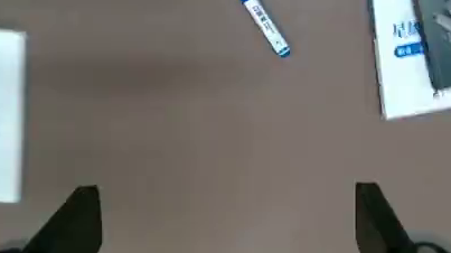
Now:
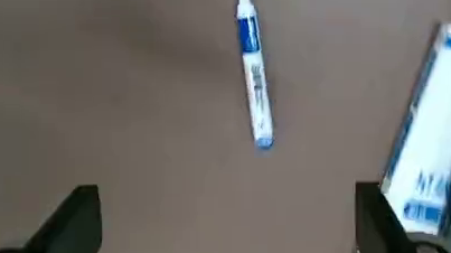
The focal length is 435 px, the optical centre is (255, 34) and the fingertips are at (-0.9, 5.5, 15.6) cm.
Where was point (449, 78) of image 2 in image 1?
out of view
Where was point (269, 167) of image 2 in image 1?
[294, 67]
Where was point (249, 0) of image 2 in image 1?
out of view
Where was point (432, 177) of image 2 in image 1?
[403, 25]
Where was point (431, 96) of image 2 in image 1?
out of view
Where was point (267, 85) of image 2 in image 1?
[268, 16]
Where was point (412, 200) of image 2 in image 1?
[397, 45]
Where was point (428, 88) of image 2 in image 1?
out of view
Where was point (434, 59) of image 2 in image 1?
out of view
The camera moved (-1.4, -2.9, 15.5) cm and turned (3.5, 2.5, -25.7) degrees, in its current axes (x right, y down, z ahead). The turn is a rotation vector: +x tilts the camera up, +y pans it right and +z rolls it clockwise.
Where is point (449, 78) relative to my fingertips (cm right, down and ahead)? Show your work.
Same point in image 1: out of view, so can't triangulate
Estimated depth ≈ 34.1 cm
Right of the camera = (x - centre x) · depth / focal length = (449 - 255) · 34.1 / 435 = 15.2 cm
Down from the camera = (y - centre y) · depth / focal length = (78 - 34) · 34.1 / 435 = 3.4 cm
Offset = (right, down, depth) - fingertips = (15.2, 3.4, 34.1) - (-0.9, 5.5, 15.6) = (16.1, -2.1, 18.5) cm
Is that point where the fingertips would close? no
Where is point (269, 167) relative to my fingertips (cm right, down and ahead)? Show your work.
Same point in image 1: (294, 67)
Lens distortion: small
Without the rotation = (294, 67) rotated by (-3.5, -2.5, 25.7) degrees = (252, 102)
Shift in y = 102 - 167 = -65 px
Pixels from centre = 102 - 34 = 68 px
Depth = (focal length · move down - pixels from centre · move ahead) / shift = (435 · (-2.9) - 68 · 15.5) / (-65) = (-1261.5 - 1054) / (-65) = -2315.5 / (-65) = 35.6 cm
Right of the camera = (x - centre x) · depth / focal length = (269 - 255) · 35.6 / 435 = 1.1 cm
Down from the camera = (y - centre y) · depth / focal length = (167 - 34) · 35.6 / 435 = 10.9 cm
Offset = (right, down, depth) - fingertips = (1.1, 10.9, 35.6) - (-0.9, 5.5, 15.6) = (2.0, 5.4, 20.0) cm
Is that point where the fingertips would close? no
